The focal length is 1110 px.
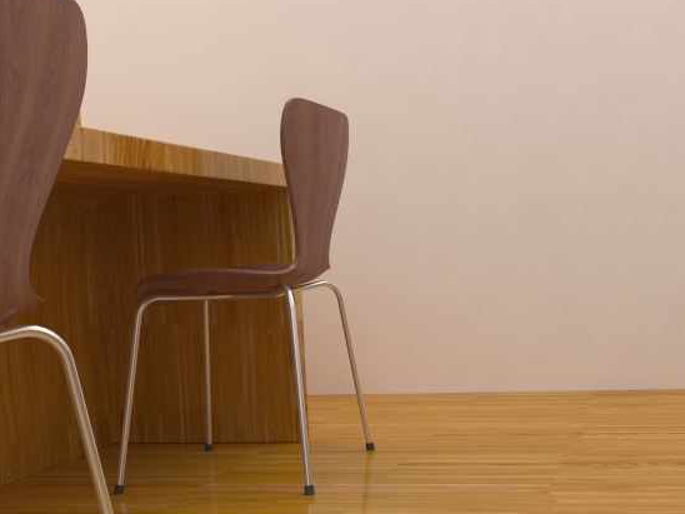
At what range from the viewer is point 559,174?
3012 mm

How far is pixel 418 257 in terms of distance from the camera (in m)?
3.13

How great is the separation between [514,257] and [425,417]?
597 millimetres

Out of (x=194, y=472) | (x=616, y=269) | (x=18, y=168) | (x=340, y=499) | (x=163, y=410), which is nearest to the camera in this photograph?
(x=18, y=168)

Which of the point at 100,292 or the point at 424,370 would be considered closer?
the point at 100,292

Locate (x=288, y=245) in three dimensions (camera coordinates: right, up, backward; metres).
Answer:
(-0.12, 0.02, -2.43)

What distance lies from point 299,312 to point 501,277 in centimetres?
82

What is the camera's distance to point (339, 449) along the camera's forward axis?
2.32 metres

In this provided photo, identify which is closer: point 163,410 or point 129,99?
point 163,410

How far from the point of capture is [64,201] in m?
2.41

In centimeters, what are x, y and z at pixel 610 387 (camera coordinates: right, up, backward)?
(74, -36, -298)

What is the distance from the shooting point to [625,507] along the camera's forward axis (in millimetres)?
1681

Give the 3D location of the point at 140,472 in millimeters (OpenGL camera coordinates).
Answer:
(-396, -424, -2202)

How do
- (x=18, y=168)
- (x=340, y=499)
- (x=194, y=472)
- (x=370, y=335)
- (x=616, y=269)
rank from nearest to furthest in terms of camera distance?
(x=18, y=168), (x=340, y=499), (x=194, y=472), (x=616, y=269), (x=370, y=335)

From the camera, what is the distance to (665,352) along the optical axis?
9.64 ft

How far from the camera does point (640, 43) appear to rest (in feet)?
9.66

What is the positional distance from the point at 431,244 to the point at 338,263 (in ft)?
0.92

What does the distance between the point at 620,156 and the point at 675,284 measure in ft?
1.23

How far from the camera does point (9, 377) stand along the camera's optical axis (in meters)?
2.18

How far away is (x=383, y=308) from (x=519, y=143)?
60cm

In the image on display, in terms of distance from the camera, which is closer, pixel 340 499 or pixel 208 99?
pixel 340 499

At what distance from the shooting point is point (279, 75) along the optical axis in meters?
3.23

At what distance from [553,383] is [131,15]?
5.33ft
